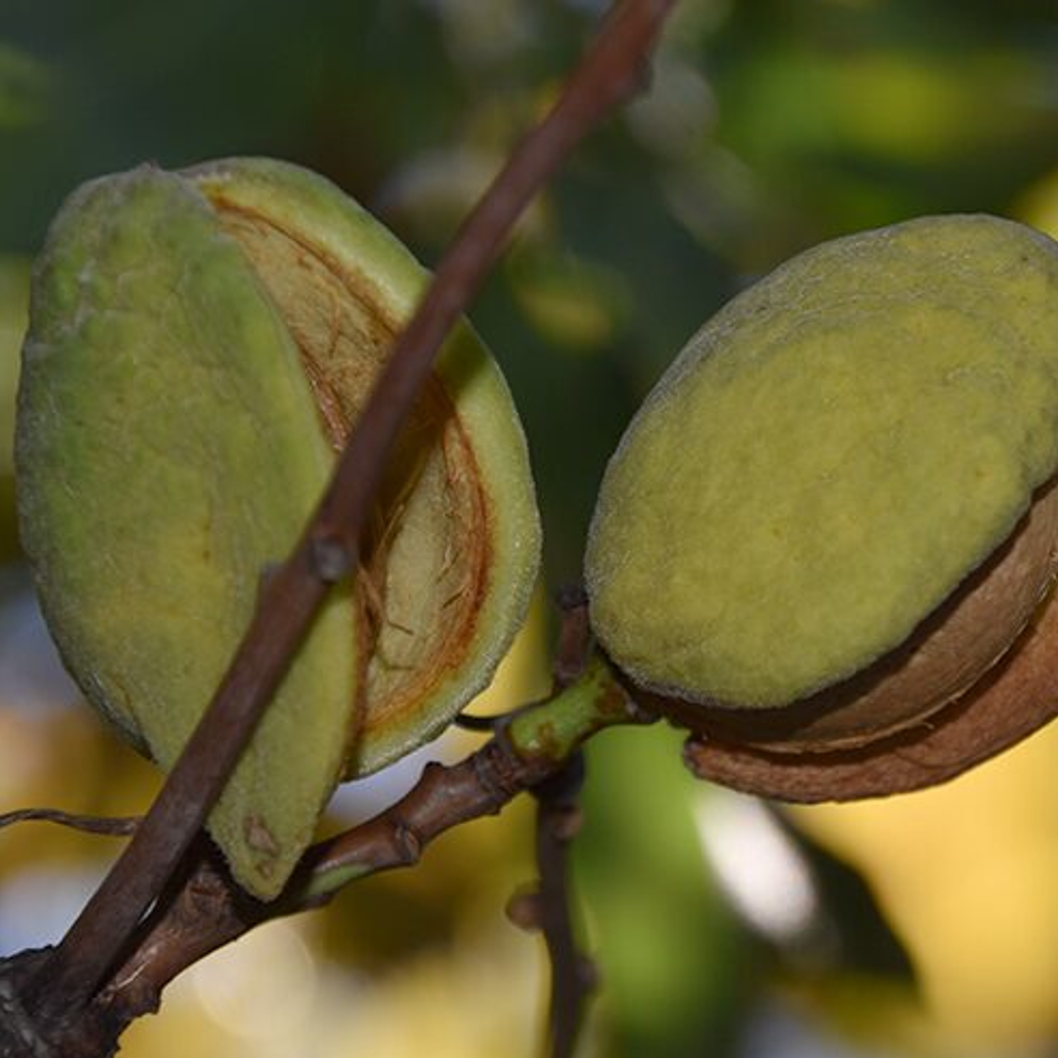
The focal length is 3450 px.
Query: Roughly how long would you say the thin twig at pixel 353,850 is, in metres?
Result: 0.038 meters, roughly.
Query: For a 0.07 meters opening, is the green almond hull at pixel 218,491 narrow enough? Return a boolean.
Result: True
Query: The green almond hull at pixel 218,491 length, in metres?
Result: Roughly 0.041 meters at its longest.
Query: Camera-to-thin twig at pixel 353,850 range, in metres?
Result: That's 0.203 meters.
